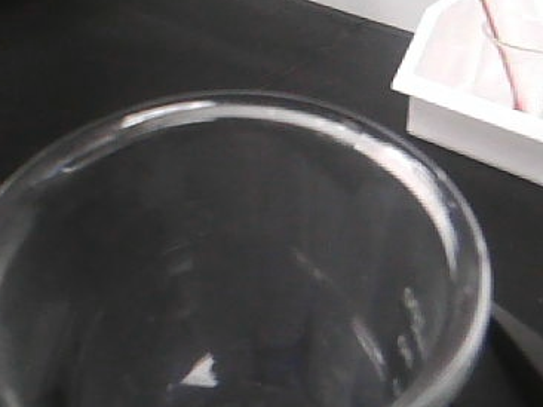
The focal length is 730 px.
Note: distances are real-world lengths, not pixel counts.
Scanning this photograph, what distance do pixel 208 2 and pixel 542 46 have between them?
411mm

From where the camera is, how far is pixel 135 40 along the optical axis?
32.79 inches

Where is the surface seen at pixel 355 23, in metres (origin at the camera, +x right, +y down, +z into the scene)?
(0.103, -0.222, 0.895)

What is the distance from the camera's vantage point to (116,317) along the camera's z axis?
0.380 feet

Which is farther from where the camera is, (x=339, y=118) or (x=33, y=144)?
(x=33, y=144)

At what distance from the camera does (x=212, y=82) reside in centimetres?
75.7

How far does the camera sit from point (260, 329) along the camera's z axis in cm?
12.6

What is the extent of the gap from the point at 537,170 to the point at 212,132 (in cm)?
57.3

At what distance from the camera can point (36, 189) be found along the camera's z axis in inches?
4.11

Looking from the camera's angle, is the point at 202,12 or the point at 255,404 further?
the point at 202,12

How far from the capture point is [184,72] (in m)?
0.777

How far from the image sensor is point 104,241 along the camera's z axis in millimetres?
113

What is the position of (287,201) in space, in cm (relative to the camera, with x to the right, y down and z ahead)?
(0.2, 0.0, 11.9)

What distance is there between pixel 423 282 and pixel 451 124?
0.583m

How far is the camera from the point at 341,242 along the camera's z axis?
0.117 meters

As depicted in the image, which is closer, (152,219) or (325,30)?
(152,219)

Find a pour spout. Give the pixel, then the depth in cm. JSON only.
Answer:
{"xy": [208, 315], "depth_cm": 12.5}

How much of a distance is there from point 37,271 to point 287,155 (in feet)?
0.136
